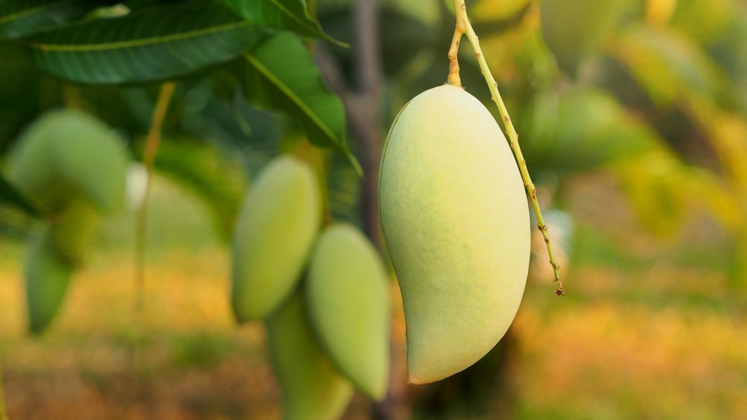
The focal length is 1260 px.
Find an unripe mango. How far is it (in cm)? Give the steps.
Pixel: (453, 230)
Edge pixels: (446, 85), (459, 369)
Apparent size = sqrt((459 - 446)^2 + (369 - 85)^2) = 284 px
True size ≈ 12.0 cm
Depth = focal length * true size / apparent size = 1260 * 12.0 / 284 = 53.2 cm
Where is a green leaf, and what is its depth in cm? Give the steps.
Pixel: (296, 90)
Edge pixels: (257, 47), (358, 171)
Apparent size = sqrt((358 - 257)^2 + (171 - 47)^2) = 160 px
True size ≈ 8.9 cm
Depth = focal length * true size / apparent size = 1260 * 8.9 / 160 = 70.1 cm
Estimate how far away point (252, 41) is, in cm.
67.6
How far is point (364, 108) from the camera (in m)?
0.976
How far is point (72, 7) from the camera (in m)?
0.715
